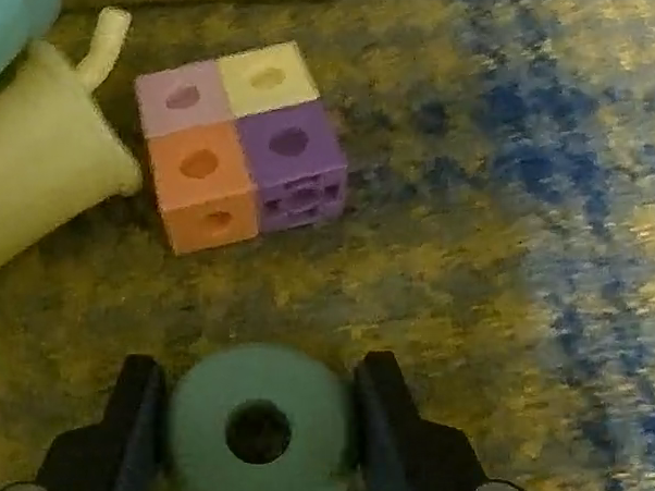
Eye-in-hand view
Query: The yellow-blue checked woven cloth @ (582, 245) never gets reached by a sideways scan starting at the image centre if the scan goes which way, right or left? Answer in JSON.
Result: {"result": "left"}
Query: Would nudging the camera leftward bring the yellow-blue checked woven cloth @ (582, 245) closer to the middle of the view? Answer in JSON.
Result: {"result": "no"}
